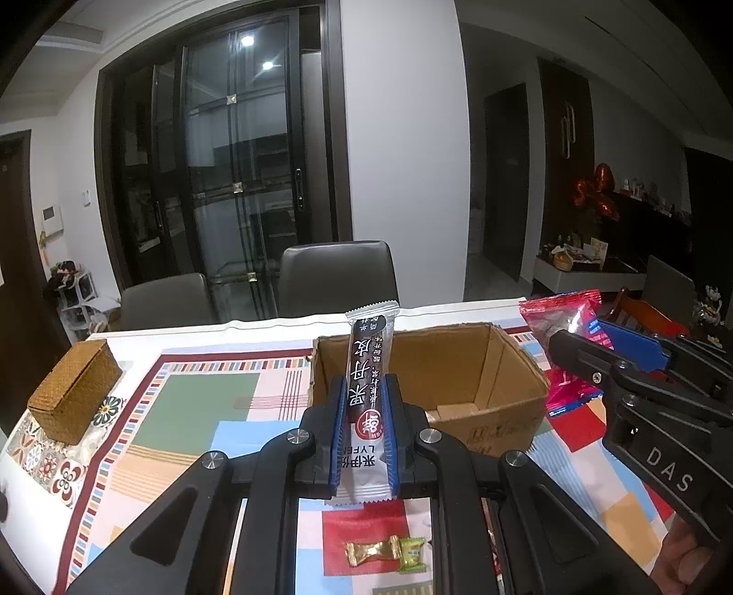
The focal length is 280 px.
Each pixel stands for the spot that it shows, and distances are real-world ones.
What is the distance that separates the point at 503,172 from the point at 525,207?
0.618 m

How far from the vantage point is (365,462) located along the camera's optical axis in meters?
0.096

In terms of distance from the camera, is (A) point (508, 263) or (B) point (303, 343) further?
(A) point (508, 263)

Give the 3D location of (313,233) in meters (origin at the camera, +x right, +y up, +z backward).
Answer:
(-0.258, 0.409, -1.424)

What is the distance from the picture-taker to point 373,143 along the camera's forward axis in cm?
112.2

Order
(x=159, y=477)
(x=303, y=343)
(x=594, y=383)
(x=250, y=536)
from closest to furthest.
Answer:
(x=250, y=536) → (x=594, y=383) → (x=159, y=477) → (x=303, y=343)

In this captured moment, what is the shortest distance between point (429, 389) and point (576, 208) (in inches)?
103.48

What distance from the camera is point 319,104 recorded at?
3.608 ft

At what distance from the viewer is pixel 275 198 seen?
1.322 metres

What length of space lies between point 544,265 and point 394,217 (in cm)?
161.6

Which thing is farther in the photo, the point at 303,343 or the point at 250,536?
the point at 303,343

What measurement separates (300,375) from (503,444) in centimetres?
36.7

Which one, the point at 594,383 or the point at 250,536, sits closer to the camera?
the point at 250,536

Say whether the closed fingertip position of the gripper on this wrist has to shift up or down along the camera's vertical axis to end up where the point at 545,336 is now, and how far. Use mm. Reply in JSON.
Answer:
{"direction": "up", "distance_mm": 20}

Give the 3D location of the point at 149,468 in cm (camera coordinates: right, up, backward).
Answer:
(-32.7, -24.1, -28.8)

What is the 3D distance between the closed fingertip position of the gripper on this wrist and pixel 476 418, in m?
0.137

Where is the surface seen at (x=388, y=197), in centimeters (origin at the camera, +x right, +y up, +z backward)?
(12.1, 53.2, -124.7)

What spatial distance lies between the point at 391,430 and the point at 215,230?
1614 mm

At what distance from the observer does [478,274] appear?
2.842 metres

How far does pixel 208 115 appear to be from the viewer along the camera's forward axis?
105.6 centimetres

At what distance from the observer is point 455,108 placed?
1.039 metres

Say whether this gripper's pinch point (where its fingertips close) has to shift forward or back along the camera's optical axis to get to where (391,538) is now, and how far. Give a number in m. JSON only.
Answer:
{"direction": "forward", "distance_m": 0.097}

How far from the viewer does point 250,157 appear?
120.4 centimetres

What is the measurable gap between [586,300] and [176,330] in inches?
33.33

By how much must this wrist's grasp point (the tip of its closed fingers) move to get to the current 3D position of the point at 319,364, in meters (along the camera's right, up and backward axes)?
(-0.050, -0.026, -0.185)

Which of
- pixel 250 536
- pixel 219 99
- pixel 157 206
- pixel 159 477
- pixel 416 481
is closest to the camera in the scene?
pixel 250 536

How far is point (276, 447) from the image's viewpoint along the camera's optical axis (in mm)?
68
